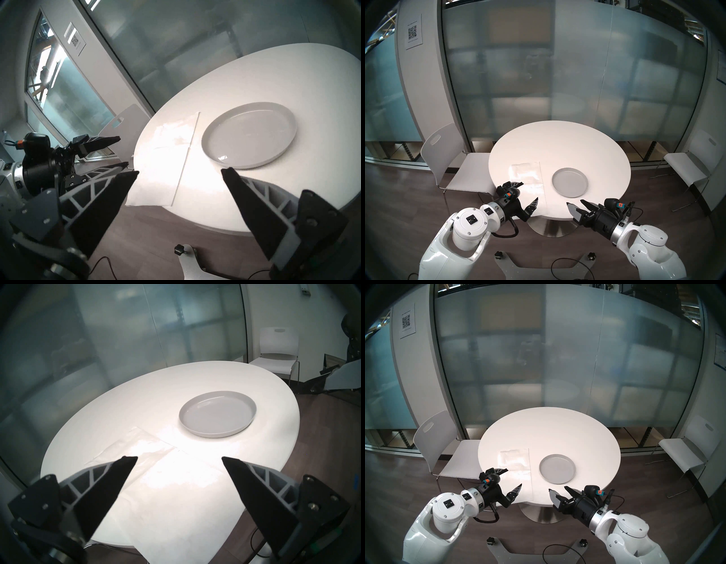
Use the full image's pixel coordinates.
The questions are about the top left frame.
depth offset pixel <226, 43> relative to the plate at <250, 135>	22.0 inches
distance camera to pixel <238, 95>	16.5 inches
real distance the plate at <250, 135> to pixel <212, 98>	10.8 inches
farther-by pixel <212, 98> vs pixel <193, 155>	7.4 inches
